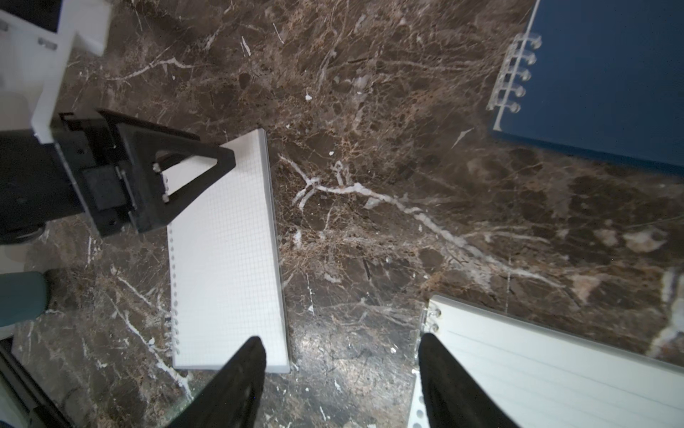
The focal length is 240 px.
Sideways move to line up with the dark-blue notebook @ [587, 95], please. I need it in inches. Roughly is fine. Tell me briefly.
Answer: Best guess: 6in right.
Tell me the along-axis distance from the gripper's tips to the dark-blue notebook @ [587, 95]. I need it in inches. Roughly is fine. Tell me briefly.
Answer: 4in ahead.
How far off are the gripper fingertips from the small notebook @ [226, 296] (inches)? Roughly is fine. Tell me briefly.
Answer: The fingertips are 8in from the small notebook @ [226, 296].
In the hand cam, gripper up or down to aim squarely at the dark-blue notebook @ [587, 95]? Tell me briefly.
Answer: The answer is up.
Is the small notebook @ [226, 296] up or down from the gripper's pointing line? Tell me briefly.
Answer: It's down.
